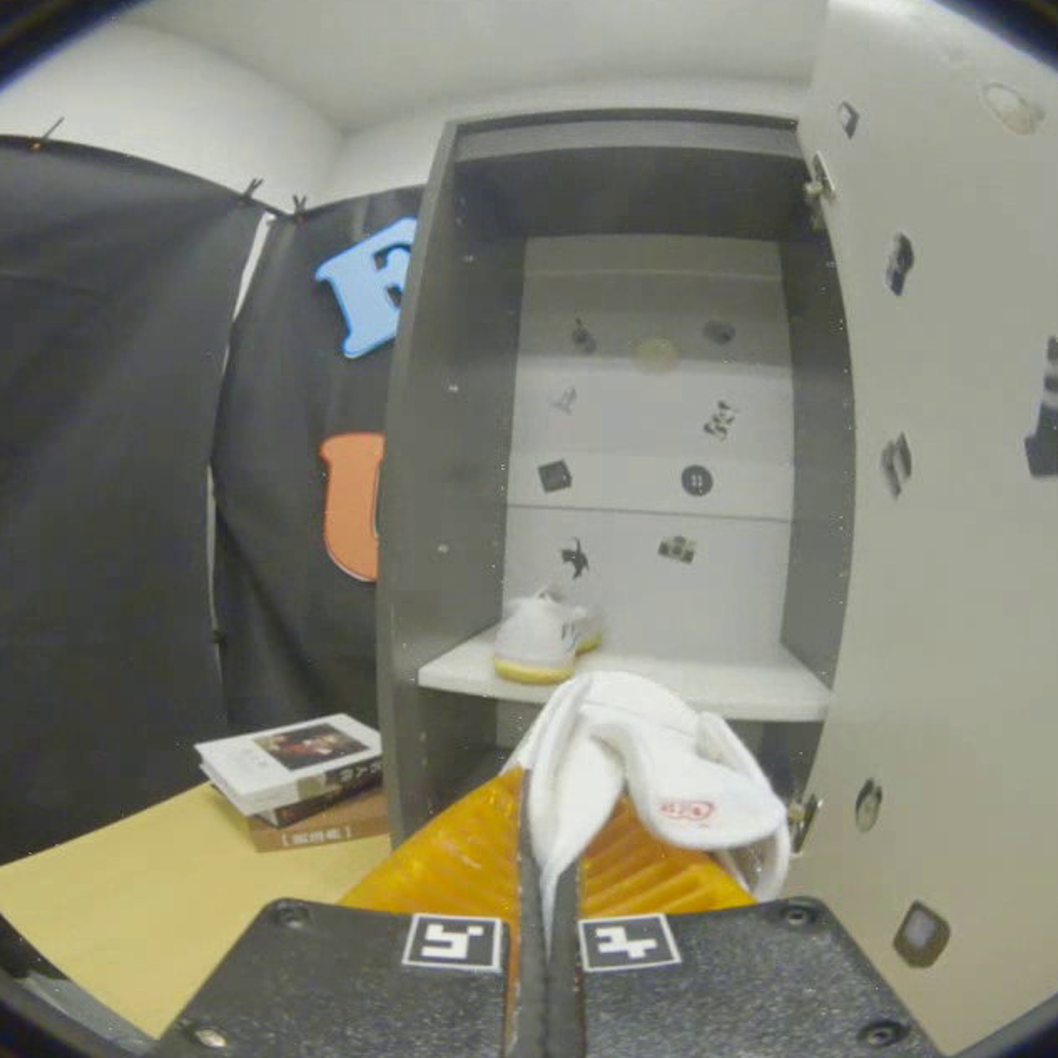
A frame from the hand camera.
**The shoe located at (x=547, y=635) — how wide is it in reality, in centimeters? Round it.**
It measures about 7 cm.

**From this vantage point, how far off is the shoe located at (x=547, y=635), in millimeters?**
Roughly 405 mm.

